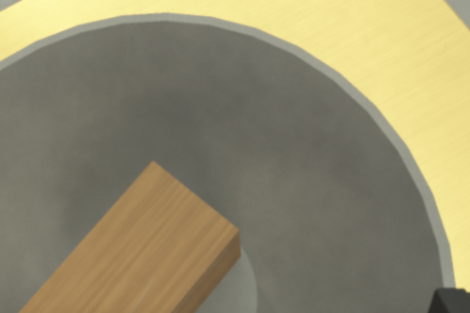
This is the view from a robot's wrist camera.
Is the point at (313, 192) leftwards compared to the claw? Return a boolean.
false

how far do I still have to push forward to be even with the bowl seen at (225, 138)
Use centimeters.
9.1cm

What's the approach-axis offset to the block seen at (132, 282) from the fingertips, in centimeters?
2.8cm

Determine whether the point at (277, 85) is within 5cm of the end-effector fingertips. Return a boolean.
false

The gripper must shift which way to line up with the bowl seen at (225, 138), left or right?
right

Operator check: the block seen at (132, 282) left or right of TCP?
left

